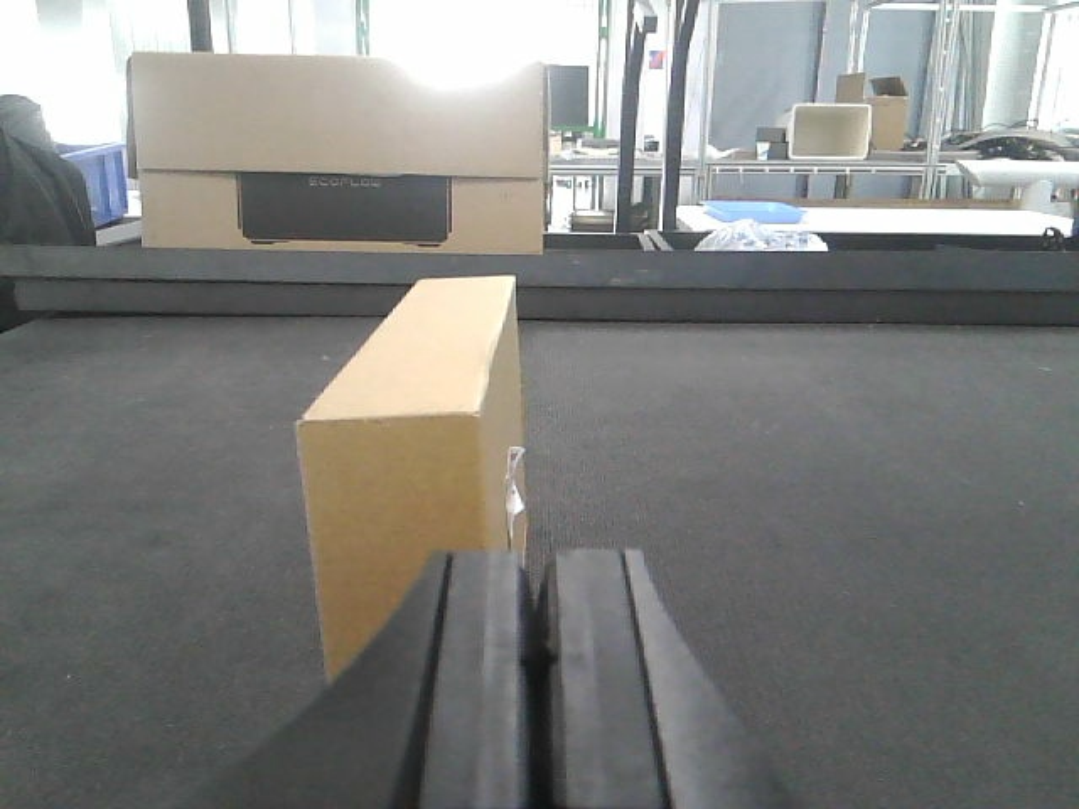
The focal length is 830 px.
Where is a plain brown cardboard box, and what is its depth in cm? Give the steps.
Location: (220, 117)
Edges: (137, 150), (545, 156)
Span in the image = √((545 - 137)² + (156 - 150)²) = 408 px
Physical span ≈ 47.4 cm
Depth = focal length · physical span / span in the image = 830 · 47.4 / 408 = 96.4 cm
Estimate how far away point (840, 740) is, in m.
0.331
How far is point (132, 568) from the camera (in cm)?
44.7
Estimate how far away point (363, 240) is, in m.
1.034
